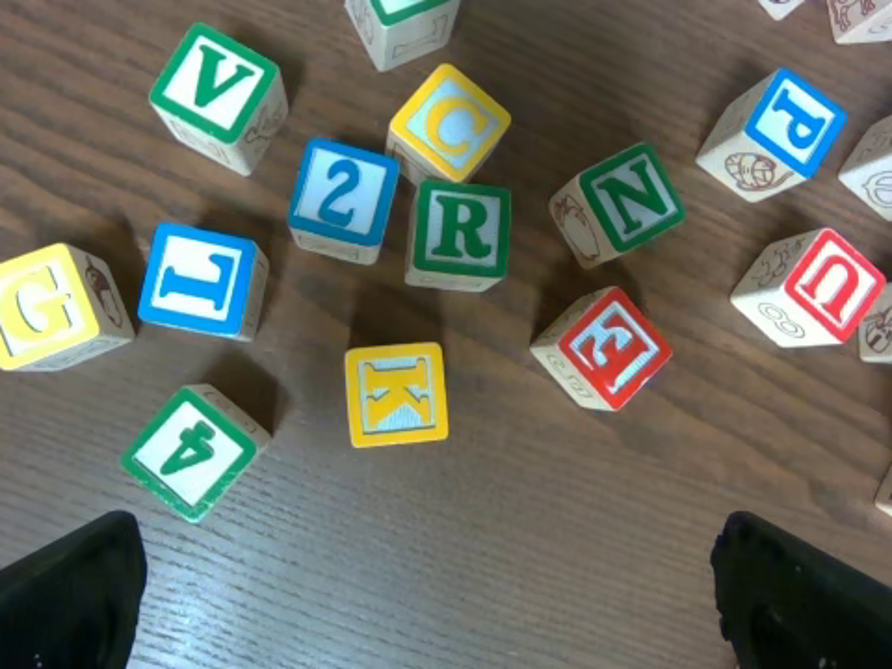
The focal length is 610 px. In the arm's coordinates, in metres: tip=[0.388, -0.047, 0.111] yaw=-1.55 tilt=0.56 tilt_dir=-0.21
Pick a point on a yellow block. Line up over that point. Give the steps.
Yellow block: pixel (396, 406)
Spot straight below the gripper: (373, 461)
Gap right in the image ~ 0.004 m
Gap up in the image ~ 0.021 m
Image right, in the arm's axes = (cos(yaw), sin(yaw)) = (cos(-1.55), sin(-1.55)) = (0.021, -1.000)
Image up, in the arm's axes = (-sin(yaw), cos(yaw)) = (1.000, 0.021)
Move = gap right * image right + gap up * image up = 0.004 * (0.021, -1.000) + 0.021 * (1.000, 0.021) = (0.021, -0.004) m
New position = tip + move = (0.388, -0.047) + (0.021, -0.004) = (0.409, -0.051) m
Length of the move = sqrt(0.021**2 + (-0.004)**2) = 0.021 m
Already lined up (within 0.02 m)? 0.021 >= 0.02, so no
